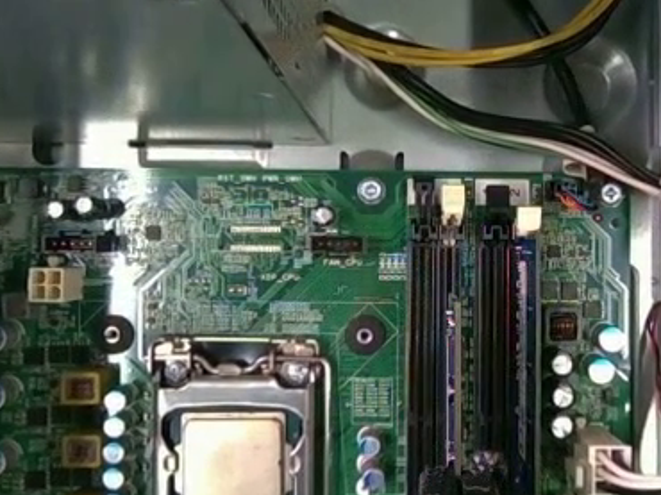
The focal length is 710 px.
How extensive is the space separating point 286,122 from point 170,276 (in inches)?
2.60

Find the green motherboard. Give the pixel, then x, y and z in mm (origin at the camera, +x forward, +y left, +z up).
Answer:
[276,240], at (216, 16, 2)

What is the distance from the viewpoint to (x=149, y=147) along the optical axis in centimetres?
22.2

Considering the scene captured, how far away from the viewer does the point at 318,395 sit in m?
0.213

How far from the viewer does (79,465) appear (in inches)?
8.46

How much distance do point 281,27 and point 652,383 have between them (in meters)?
0.161

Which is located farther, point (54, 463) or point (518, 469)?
point (54, 463)

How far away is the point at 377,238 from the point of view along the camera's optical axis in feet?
0.700

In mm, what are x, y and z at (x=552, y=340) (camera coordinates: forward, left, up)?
(201, -65, -27)

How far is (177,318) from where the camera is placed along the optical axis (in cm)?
21.9

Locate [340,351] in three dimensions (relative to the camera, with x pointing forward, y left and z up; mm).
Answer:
(214, -3, -31)

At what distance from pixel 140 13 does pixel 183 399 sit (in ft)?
0.461

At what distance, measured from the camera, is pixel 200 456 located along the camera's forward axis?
8.36 inches

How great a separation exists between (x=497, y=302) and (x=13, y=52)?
0.455 feet

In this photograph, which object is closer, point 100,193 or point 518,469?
point 518,469

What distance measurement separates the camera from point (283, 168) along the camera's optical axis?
0.221 meters

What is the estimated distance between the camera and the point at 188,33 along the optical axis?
10.4cm
